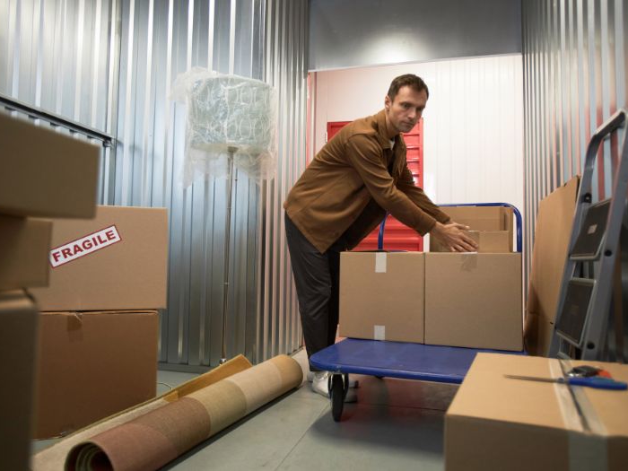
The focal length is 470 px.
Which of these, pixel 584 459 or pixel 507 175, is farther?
pixel 507 175

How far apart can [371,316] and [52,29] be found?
7.29 feet

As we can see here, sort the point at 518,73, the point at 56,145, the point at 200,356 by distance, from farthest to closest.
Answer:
the point at 518,73 → the point at 200,356 → the point at 56,145

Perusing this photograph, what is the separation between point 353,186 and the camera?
2300 millimetres

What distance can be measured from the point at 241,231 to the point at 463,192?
8.76 feet

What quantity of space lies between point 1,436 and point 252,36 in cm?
260

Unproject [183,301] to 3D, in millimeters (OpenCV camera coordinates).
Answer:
(-766, 390, 2792)

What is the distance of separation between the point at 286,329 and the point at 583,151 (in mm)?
2101

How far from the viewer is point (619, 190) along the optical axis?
45.3 inches

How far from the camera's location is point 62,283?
1791 mm

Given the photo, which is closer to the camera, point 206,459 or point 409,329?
point 206,459

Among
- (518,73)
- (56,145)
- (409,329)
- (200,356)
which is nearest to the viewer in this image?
(56,145)

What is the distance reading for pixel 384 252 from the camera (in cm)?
220

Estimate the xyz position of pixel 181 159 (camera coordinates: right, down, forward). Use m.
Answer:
(-0.78, -0.45, 2.82)

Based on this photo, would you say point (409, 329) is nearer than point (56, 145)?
No

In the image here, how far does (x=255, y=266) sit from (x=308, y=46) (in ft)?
5.89

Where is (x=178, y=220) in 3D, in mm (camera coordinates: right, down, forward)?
(-801, -90, 2806)

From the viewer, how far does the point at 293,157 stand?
332 cm

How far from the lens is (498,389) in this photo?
2.82 feet

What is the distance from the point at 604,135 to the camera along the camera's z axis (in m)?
1.39

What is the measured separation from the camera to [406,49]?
333cm

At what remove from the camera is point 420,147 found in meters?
4.70

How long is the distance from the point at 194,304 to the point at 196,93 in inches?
46.5
